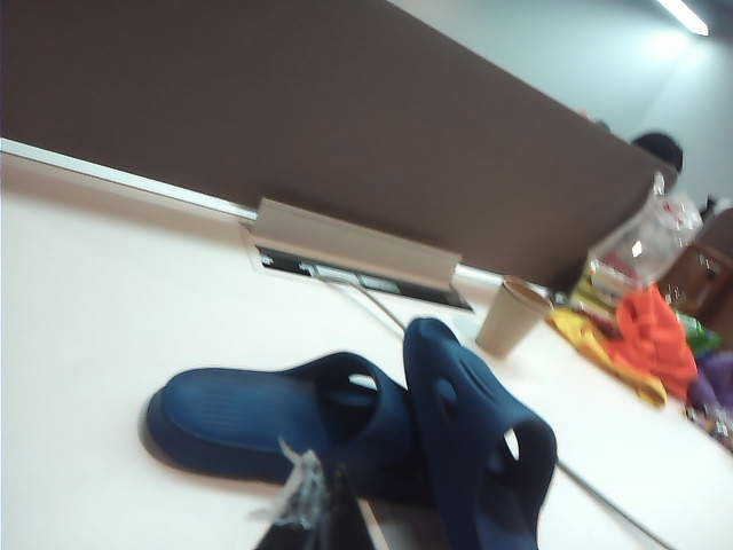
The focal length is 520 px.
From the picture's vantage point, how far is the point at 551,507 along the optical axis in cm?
50.3

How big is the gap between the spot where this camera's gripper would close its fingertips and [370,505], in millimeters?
337

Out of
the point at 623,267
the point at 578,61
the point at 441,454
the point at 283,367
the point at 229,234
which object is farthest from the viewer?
the point at 578,61

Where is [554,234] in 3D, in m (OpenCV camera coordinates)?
(0.334, -0.079, 0.974)

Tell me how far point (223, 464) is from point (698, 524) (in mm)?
547

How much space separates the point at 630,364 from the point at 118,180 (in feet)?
2.769

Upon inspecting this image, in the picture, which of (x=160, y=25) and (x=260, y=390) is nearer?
(x=260, y=390)

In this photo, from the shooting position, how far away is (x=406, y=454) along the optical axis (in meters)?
0.396

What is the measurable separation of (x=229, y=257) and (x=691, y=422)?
77.6 centimetres

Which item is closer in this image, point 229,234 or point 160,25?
point 160,25

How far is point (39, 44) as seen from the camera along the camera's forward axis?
1.814ft

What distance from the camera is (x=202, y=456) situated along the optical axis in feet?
1.160

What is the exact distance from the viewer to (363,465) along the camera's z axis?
1.261ft

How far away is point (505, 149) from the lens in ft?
2.696

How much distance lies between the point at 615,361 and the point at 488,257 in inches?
10.90

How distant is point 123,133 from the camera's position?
0.633 meters

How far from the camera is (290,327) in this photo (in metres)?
0.567

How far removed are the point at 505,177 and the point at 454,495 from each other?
23.86 inches

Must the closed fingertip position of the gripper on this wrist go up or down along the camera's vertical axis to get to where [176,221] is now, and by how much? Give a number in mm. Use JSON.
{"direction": "up", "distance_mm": 107}

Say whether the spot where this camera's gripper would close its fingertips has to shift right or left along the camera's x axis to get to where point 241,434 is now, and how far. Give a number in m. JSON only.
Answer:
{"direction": "left", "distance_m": 0.086}

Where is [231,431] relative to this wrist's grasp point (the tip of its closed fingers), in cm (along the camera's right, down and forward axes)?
(-9.2, 7.1, 27.1)

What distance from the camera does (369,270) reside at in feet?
2.642

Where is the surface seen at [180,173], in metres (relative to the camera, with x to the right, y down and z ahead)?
(-0.257, -0.135, 0.685)

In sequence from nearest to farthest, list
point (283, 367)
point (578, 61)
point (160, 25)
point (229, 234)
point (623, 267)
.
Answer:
1. point (283, 367)
2. point (160, 25)
3. point (229, 234)
4. point (623, 267)
5. point (578, 61)

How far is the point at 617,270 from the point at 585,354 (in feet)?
0.593

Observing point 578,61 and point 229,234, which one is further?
point 578,61

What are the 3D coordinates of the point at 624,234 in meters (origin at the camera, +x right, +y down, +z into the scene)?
(0.473, -0.080, 0.996)
